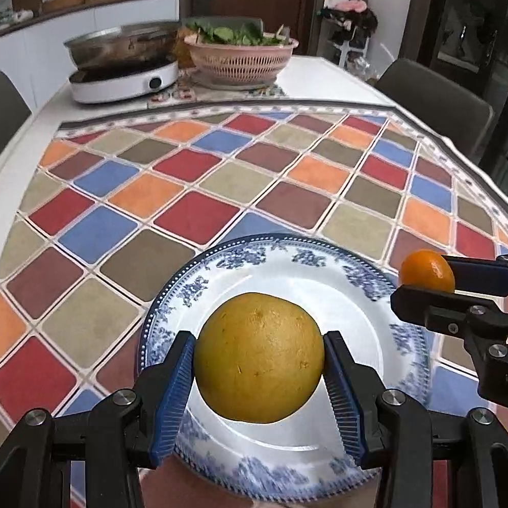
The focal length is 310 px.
In standard image coordinates, where y grows downward, which of the yellow fruit seen at x=260, y=350 or the small orange seen at x=424, y=269 has the smaller y value?
=> the small orange
Suppose you skip the yellow fruit seen at x=260, y=350 except when it is nearer the camera than the small orange seen at x=424, y=269. Do you skip the yellow fruit seen at x=260, y=350?
=> no
